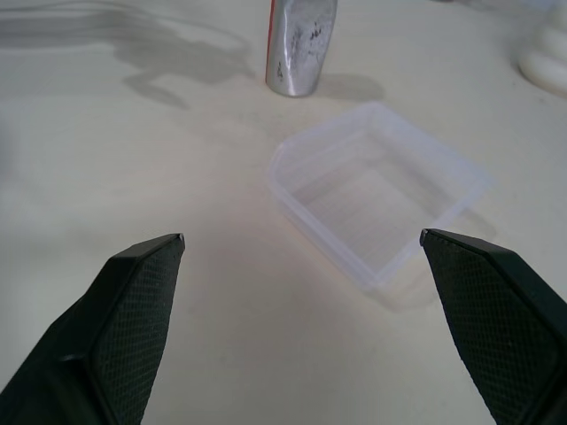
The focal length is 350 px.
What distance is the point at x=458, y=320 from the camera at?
About 8.4 cm.
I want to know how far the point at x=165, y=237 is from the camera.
About 9.6 cm.
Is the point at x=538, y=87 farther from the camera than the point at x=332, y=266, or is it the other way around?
The point at x=538, y=87.
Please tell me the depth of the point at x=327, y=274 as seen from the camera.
About 20.7 cm.
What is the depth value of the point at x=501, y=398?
About 6.8 cm.
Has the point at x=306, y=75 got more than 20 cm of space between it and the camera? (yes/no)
Yes.
